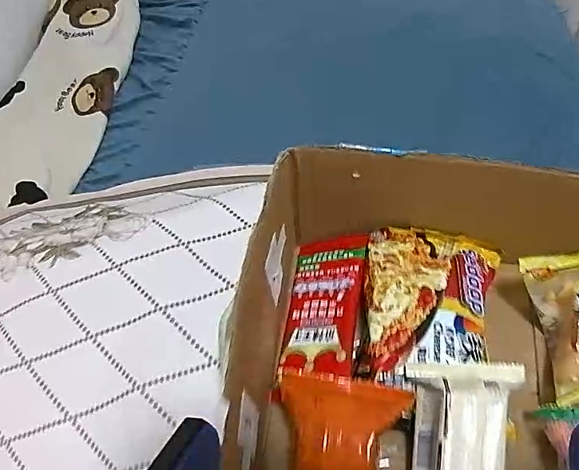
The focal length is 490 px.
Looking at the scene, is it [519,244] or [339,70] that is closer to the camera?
[519,244]

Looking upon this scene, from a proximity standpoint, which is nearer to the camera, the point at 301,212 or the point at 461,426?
the point at 461,426

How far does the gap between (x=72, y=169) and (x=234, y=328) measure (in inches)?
36.38

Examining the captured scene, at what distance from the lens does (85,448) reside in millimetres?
308

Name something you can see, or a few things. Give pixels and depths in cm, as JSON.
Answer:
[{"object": "noodle packet", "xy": [402, 288], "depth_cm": 33.4}, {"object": "white packet", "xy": [469, 448], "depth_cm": 25.3}, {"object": "red packet", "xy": [319, 304], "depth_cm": 35.6}, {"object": "orange bag", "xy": [338, 448], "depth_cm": 26.0}, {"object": "white quilted cover", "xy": [54, 352], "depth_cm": 35.4}, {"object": "bear-print pillow", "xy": [62, 80], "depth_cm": 112.4}]

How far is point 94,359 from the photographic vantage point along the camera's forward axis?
0.351 metres

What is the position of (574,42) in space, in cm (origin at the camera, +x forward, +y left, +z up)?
(113.3, -76.3, 57.0)

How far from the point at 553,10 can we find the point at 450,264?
4.283 feet

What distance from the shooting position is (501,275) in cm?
38.0

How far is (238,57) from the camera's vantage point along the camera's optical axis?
3.902 feet

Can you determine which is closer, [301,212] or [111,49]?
[301,212]

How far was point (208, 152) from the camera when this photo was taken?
3.311ft

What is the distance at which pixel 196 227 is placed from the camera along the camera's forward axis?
435mm

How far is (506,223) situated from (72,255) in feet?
1.219

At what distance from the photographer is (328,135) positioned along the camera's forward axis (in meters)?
0.985

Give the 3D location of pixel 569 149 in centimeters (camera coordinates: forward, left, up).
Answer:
(88.9, -57.1, 19.2)

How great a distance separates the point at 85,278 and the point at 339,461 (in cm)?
26.5

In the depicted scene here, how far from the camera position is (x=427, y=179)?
1.116ft
